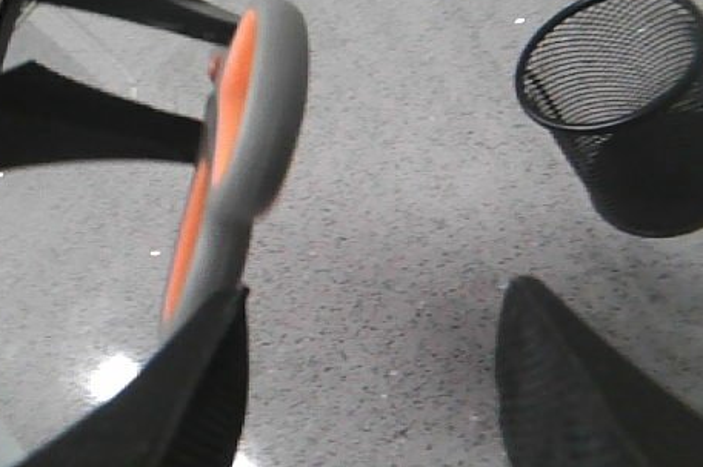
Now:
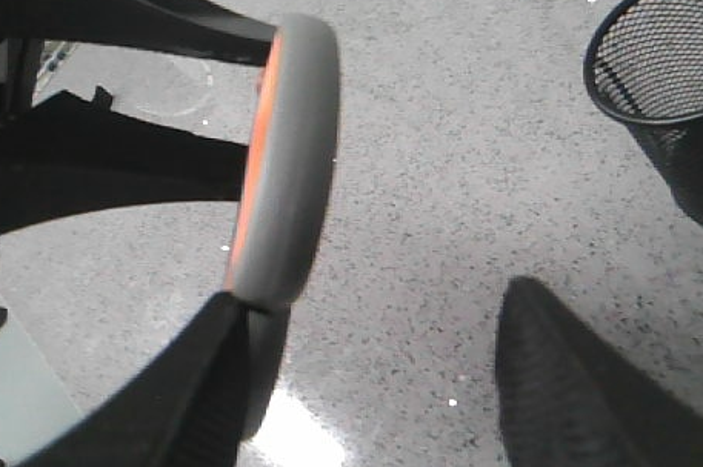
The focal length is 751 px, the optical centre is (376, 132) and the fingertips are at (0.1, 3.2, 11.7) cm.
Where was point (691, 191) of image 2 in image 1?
[608, 196]
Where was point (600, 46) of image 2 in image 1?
[529, 60]
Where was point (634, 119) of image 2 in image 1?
[560, 125]
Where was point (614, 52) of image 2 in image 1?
[542, 66]
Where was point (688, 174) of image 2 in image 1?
[606, 179]
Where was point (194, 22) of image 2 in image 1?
[169, 0]
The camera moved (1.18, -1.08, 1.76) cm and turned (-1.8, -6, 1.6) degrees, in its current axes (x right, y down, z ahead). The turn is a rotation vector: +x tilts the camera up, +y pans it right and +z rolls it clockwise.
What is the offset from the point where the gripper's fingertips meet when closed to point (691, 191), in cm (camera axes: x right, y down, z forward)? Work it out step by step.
In image 1: (608, 196)
Lens distortion: small
Corrected for the turn = (608, 196) rotated by (1.8, 6, -1.6) degrees = (698, 166)
Disparity in y = 166 - 191 = -25 px
Pixels from centre = 166 - 132 = 34 px
Depth = (focal length * move down - pixels from centre * move ahead) / disparity = (751 * (-1.08) - 34 * 1.76) / (-25) = (-811.08 - 59.84) / (-25) = -870.92 / (-25) = 34.8 cm
Right of the camera = (x - centre x) * depth / focal length = (691 - 376) * 34.8 / 751 = 14.6 cm
Down from the camera = (y - centre y) * depth / focal length = (191 - 132) * 34.8 / 751 = 2.7 cm
From the fingertips = (right, down, depth) - fingertips = (14.6, 2.7, 34.8) - (0.1, 3.2, 11.7) = (14.5, -0.5, 23.1) cm
Would the fingertips close on that exact spot? no
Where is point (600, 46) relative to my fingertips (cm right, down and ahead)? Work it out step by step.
In image 1: (529, 60)
Lens distortion: small
Corrected for the turn = (529, 60) rotated by (1.8, 6, -1.6) degrees = (611, 28)
Disparity in y = 28 - 46 = -18 px
Pixels from centre = 28 - 132 = -104 px
Depth = (focal length * move down - pixels from centre * move ahead) / disparity = (751 * (-1.08) - (-104) * 1.76) / (-18) = (-811.08 - (-183.04)) / (-18) = -628.04 / (-18) = 34.9 cm
Right of the camera = (x - centre x) * depth / focal length = (600 - 376) * 34.9 / 751 = 10.4 cm
Down from the camera = (y - centre y) * depth / focal length = (46 - 132) * 34.9 / 751 = -4.0 cm
From the fingertips = (right, down, depth) - fingertips = (10.4, -4.0, 34.9) - (0.1, 3.2, 11.7) = (10.3, -7.2, 23.2) cm
Would the fingertips close on that exact spot? no
